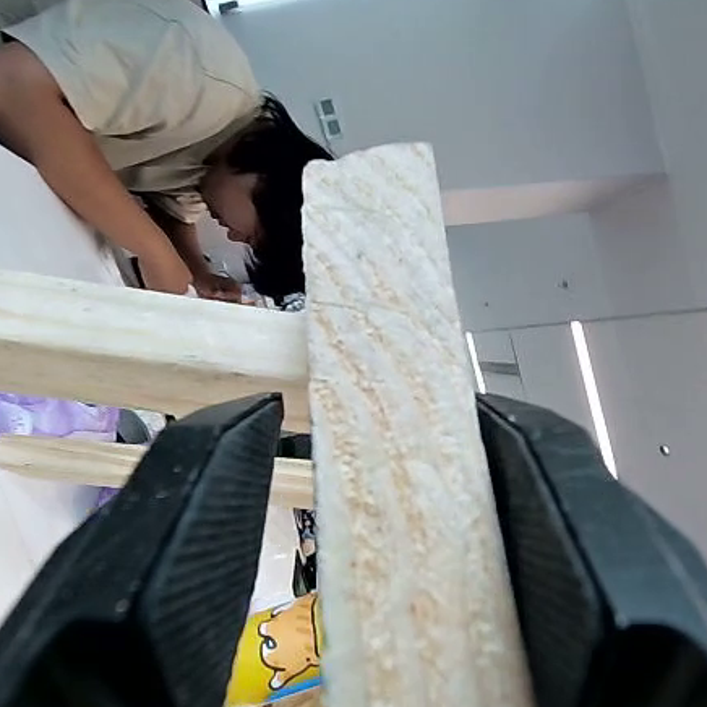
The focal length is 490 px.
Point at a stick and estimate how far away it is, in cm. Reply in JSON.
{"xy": [417, 597], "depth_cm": 7.0}
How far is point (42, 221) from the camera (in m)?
0.491
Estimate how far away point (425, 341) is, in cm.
8.8
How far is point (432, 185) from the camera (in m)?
0.106
